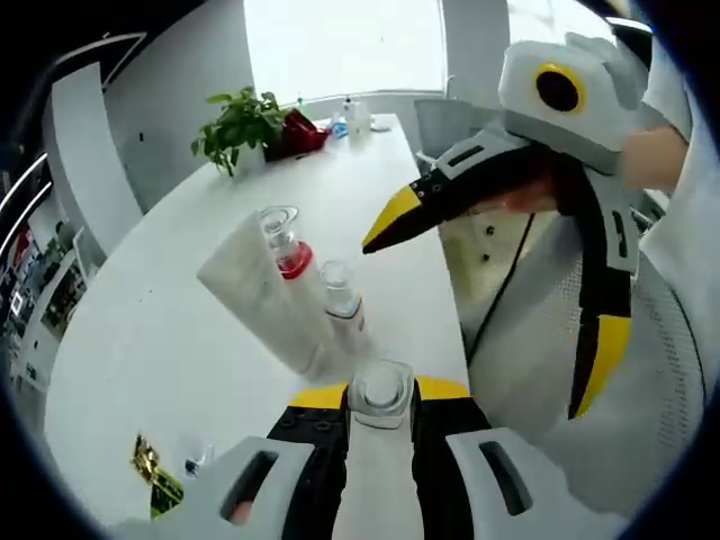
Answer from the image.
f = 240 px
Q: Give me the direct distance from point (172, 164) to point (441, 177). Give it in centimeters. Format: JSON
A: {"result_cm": 325.2}
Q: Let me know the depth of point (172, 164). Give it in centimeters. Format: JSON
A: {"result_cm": 197.5}
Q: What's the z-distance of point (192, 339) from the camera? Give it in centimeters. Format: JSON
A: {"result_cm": 28.6}
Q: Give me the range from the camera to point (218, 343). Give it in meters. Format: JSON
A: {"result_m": 0.281}
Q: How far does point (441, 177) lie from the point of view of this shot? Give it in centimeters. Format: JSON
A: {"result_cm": 13.0}
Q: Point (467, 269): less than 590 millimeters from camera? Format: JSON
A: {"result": false}
